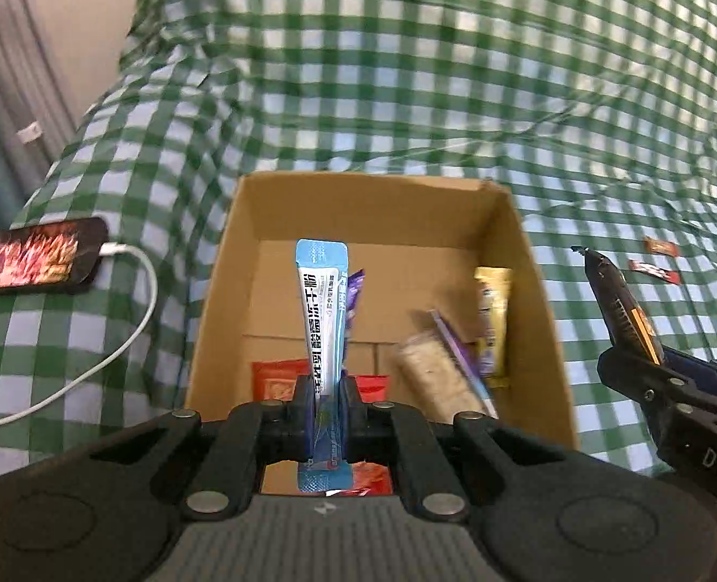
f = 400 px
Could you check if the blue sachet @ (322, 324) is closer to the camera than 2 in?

nope

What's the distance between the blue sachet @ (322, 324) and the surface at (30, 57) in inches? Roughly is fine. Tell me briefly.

I get 38 in.

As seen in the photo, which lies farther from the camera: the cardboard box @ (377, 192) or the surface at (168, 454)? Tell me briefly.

The cardboard box @ (377, 192) is the more distant one.

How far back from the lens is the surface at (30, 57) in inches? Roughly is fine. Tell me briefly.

21 in or so.

